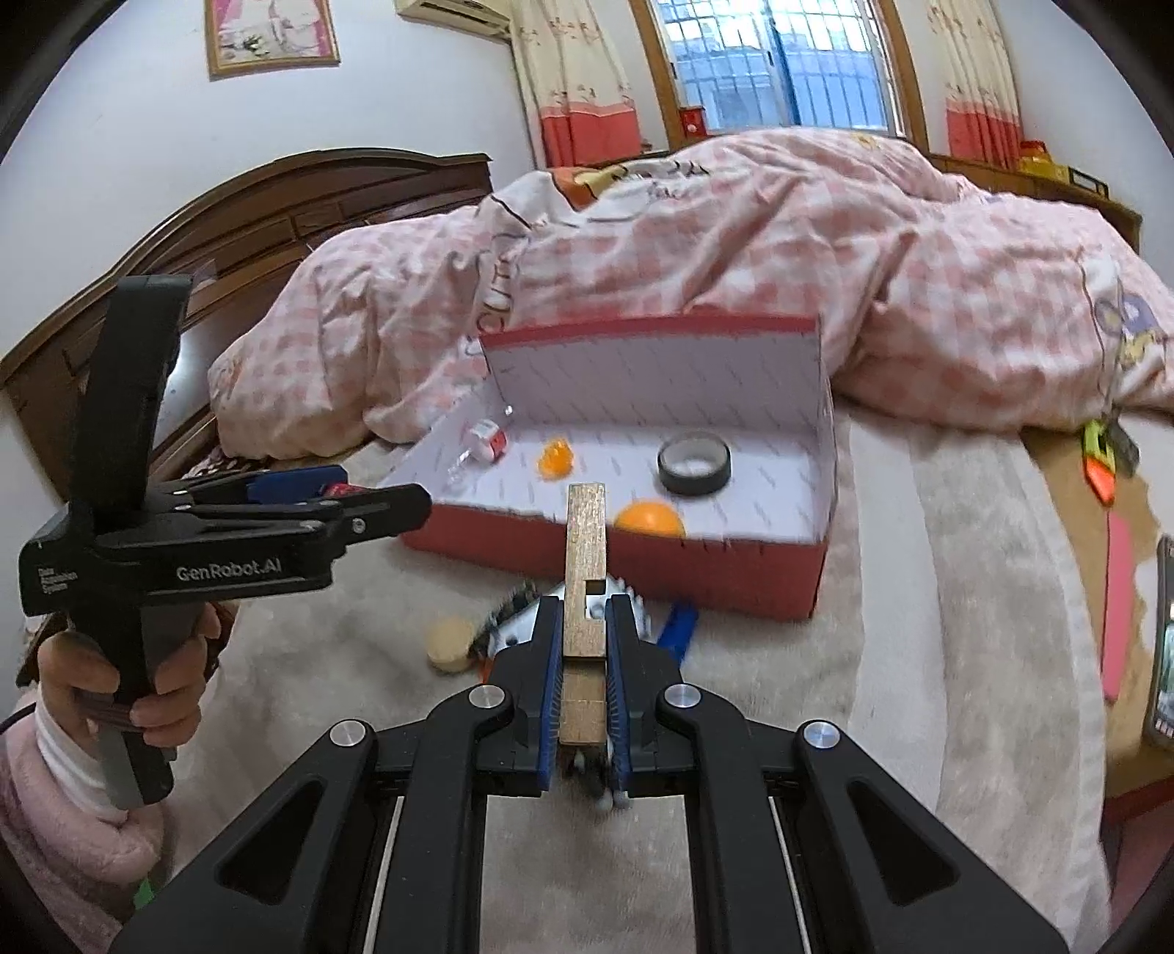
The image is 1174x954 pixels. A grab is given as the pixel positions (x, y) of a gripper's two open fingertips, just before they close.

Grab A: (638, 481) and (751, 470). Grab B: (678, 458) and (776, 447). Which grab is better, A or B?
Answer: A

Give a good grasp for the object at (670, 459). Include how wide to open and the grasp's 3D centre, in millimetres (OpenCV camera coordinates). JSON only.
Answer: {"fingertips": [[643, 476], [745, 465]], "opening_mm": 68, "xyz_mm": [70, -15, 292]}

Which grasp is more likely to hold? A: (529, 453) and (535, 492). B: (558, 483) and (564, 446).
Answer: B

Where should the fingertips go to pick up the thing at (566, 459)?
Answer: [[515, 473], [601, 456]]

